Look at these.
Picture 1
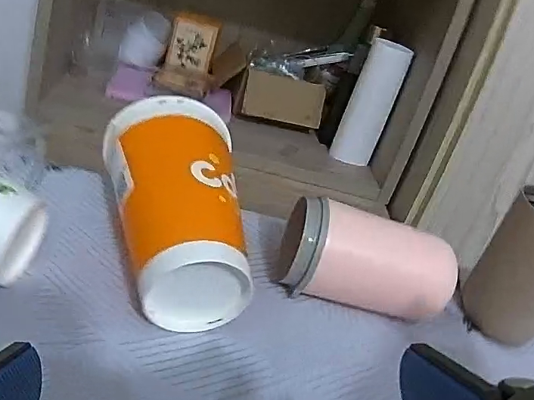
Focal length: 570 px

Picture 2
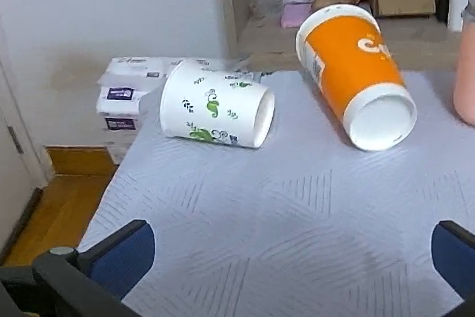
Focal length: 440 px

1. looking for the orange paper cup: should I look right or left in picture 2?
Right
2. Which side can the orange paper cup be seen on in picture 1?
Left
